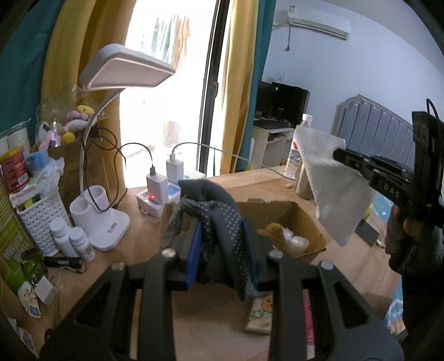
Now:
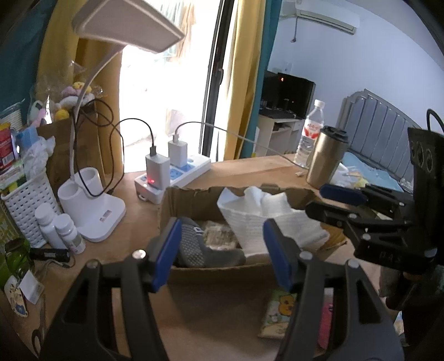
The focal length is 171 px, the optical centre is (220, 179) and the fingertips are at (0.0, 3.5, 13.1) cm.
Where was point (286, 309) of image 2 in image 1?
[268, 307]
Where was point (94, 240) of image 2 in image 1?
[103, 249]
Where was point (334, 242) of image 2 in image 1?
[314, 248]
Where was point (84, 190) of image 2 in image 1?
[93, 206]
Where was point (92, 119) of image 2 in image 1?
[98, 143]
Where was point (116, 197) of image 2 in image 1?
[121, 212]
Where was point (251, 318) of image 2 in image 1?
[238, 313]
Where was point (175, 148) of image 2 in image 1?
[173, 166]
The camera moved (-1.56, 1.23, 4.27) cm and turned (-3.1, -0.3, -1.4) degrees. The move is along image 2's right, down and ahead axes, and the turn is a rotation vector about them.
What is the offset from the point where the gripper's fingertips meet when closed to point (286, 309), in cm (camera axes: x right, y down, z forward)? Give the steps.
Match in image 1: (268, 307)
Lens distortion: too large to triangulate
Depth: about 14.6 cm
Right of the camera: about 7.7 cm
Down from the camera: about 15.3 cm
From the fingertips = (right, down, depth) - fingertips = (7.7, 15.3, 14.6) - (0.0, 3.5, 13.1) = (7.7, 11.8, 1.5) cm
Between the fingers? no
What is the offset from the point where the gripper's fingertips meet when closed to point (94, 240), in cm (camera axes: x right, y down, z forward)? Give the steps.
Match in image 1: (103, 249)
Lens distortion: large, but it has little effect on this depth
Without the rotation = (103, 249) rotated by (3.1, 0.3, 1.4) degrees = (105, 235)
Shift in x = 105 - 94 = 11 px
Pixels from centre = 105 - 220 = -115 px
Depth = (focal length * move right - pixels from centre * move ahead) / shift = (171 * (-1.56) - (-115) * 4.27) / 11 = (-266.76 - (-491.05)) / 11 = 224.29 / 11 = 20.4 cm
Right of the camera: about -20.1 cm
Down from the camera: about 9.7 cm
From the fingertips = (right, down, depth) - fingertips = (-20.1, 9.7, 20.4) - (0.0, 3.5, 13.1) = (-20.1, 6.2, 7.3) cm
Between the fingers? no
